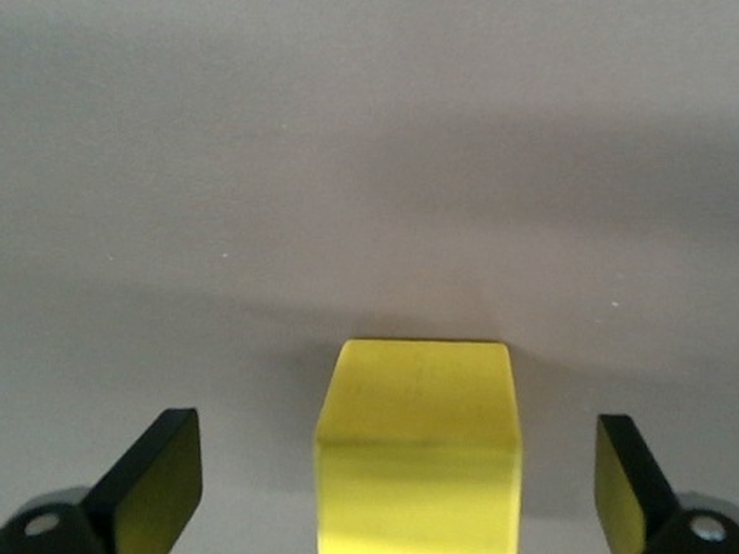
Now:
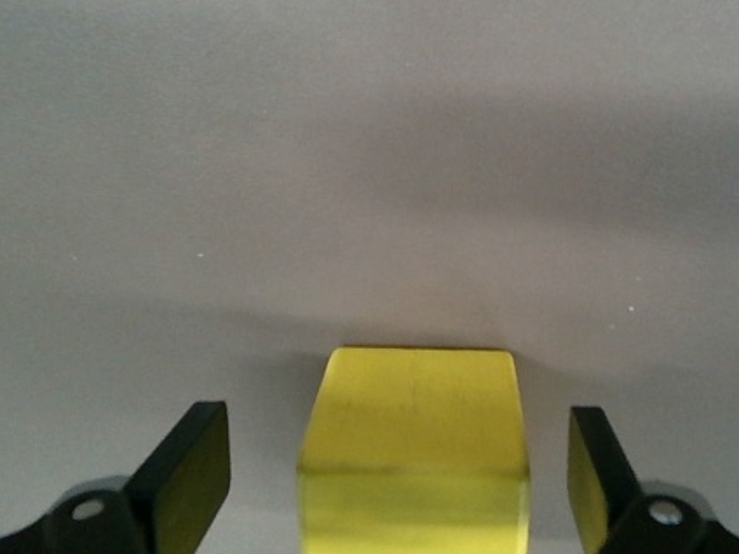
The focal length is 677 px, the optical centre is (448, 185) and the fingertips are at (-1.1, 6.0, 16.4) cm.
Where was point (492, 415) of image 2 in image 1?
[488, 397]
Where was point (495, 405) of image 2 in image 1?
[491, 388]
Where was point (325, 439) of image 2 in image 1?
[339, 417]
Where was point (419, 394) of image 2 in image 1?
[422, 379]
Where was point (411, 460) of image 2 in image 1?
[417, 435]
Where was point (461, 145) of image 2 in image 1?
[460, 156]
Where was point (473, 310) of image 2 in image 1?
[471, 306]
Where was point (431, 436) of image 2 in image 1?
[434, 415]
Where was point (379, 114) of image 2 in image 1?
[385, 127]
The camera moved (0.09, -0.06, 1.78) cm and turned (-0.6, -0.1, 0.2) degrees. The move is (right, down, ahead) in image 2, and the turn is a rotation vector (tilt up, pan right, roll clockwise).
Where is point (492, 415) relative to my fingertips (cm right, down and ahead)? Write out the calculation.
Same point in image 1: (488, 397)
Lens distortion: small
Corrected for the turn = (488, 397) rotated by (0.6, 0.1, -0.2) degrees = (490, 389)
Disparity in y = 389 - 415 = -26 px
Pixels from centre = 389 - 185 = 204 px
Depth = (focal length * move down - pixels from centre * move ahead) / disparity = (677 * (-0.06) - 204 * 1.78) / (-26) = (-40.62 - 363.12) / (-26) = -403.74 / (-26) = 15.5 cm
Right of the camera = (x - centre x) * depth / focal length = (492 - 448) * 15.5 / 677 = 1.0 cm
Down from the camera = (y - centre y) * depth / focal length = (415 - 185) * 15.5 / 677 = 5.3 cm
Offset = (right, down, depth) - fingertips = (1.0, 5.3, 15.5) - (-1.1, 6.0, 16.4) = (2.1, -0.7, -0.9) cm
Would the fingertips close on that exact spot? maybe
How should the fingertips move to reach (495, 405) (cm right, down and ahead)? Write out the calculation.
Same point in image 1: (491, 388)
Lens distortion: small
Corrected for the turn = (491, 388) rotated by (0.6, 0.1, -0.2) degrees = (493, 380)
Disparity in y = 380 - 405 = -25 px
Pixels from centre = 380 - 185 = 195 px
Depth = (focal length * move down - pixels from centre * move ahead) / disparity = (677 * (-0.06) - 195 * 1.78) / (-25) = (-40.62 - 347.1) / (-25) = -387.72 / (-25) = 15.5 cm
Right of the camera = (x - centre x) * depth / focal length = (495 - 448) * 15.5 / 677 = 1.1 cm
Down from the camera = (y - centre y) * depth / focal length = (405 - 185) * 15.5 / 677 = 5.0 cm
Offset = (right, down, depth) - fingertips = (1.1, 5.0, 15.5) - (-1.1, 6.0, 16.4) = (2.2, -1.0, -0.9) cm
Would the fingertips close on that exact spot? maybe
